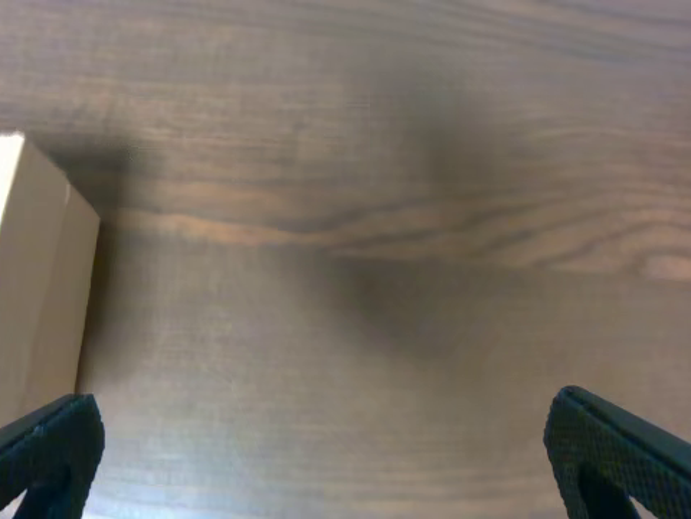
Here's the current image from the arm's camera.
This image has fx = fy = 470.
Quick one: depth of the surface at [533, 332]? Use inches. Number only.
12.6
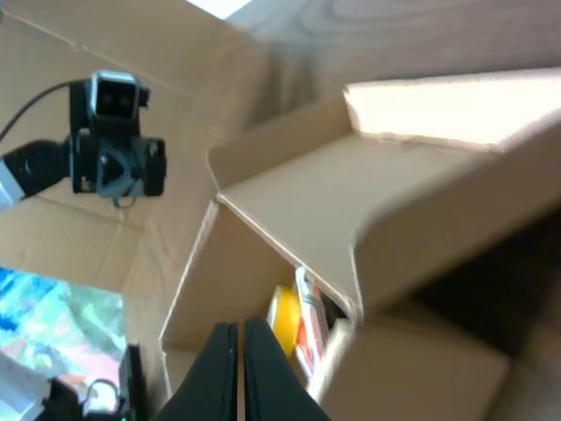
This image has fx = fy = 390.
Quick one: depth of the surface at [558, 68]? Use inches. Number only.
8.4
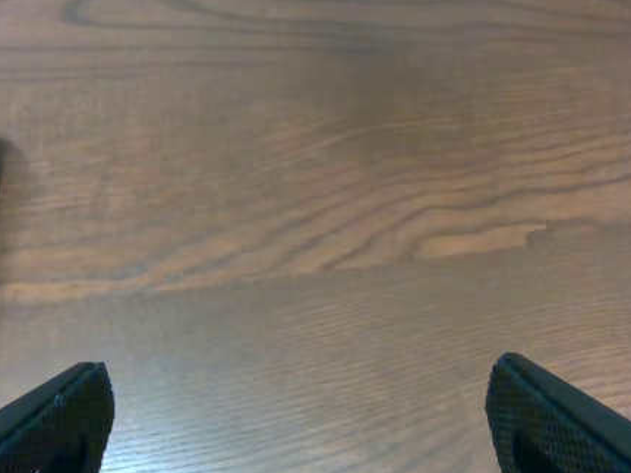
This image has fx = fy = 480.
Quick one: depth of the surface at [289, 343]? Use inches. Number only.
15.1
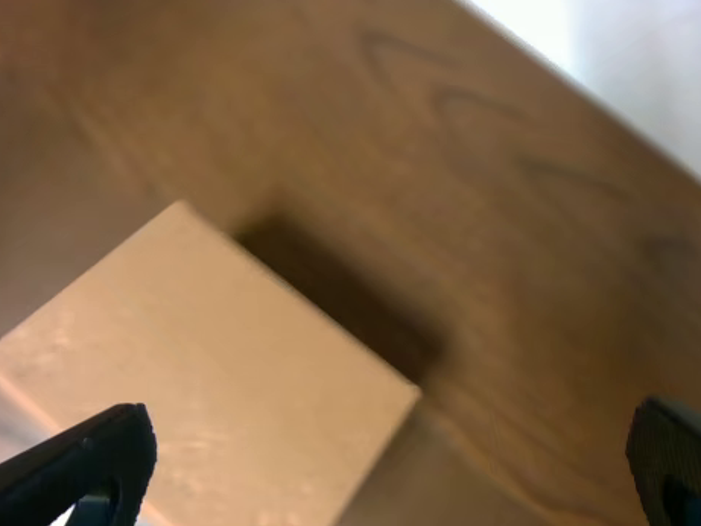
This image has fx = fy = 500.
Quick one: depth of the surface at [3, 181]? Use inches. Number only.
16.9
